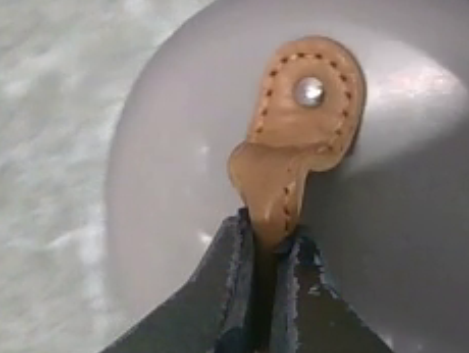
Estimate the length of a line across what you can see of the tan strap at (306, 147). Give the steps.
Actual size ≈ 1.8 cm
Endpoints: (249, 125), (338, 160)
Size in the image = √((338 - 249)² + (160 - 125)²) = 96 px
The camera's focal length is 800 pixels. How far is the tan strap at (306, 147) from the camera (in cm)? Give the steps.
Depth = focal length × actual size / size in the image = 800 × 1.8 / 96 = 15.0 cm
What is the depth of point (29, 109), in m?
0.341
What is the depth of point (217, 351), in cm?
8.6
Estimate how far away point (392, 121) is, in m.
0.147
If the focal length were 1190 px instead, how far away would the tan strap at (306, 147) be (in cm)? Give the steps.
Depth = focal length × actual size / size in the image = 1190 × 1.8 / 96 = 22.3 cm
